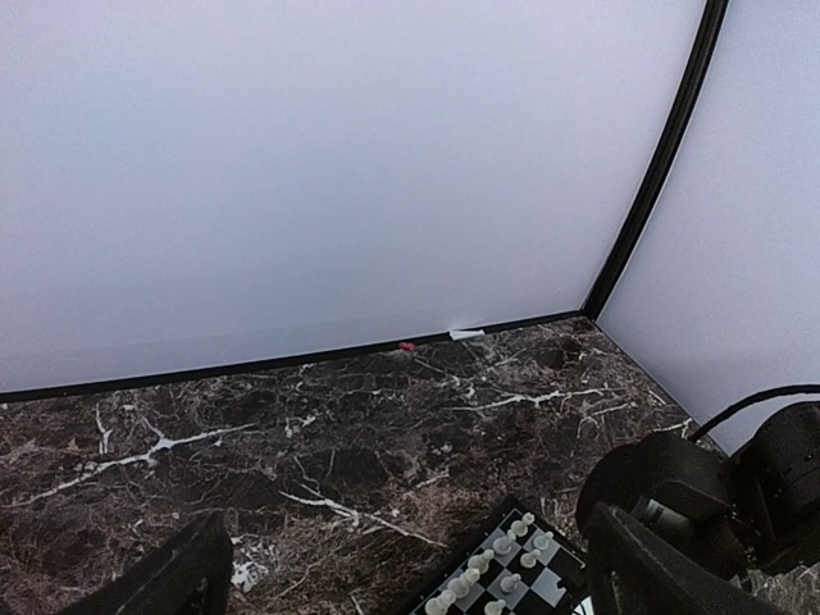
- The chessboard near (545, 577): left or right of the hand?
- Right
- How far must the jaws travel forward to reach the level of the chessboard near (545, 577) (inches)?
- 6.1 inches
